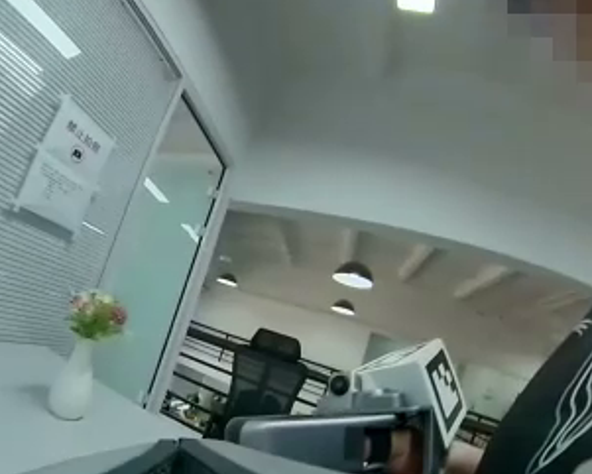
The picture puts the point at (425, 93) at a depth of ten feet.
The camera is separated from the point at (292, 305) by nineteen feet.
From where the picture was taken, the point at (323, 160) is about nine feet away.
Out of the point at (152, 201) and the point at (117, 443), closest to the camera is the point at (117, 443).
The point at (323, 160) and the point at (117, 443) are eight feet apart.
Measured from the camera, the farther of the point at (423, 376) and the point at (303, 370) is the point at (303, 370).
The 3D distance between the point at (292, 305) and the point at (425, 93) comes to fourteen feet.
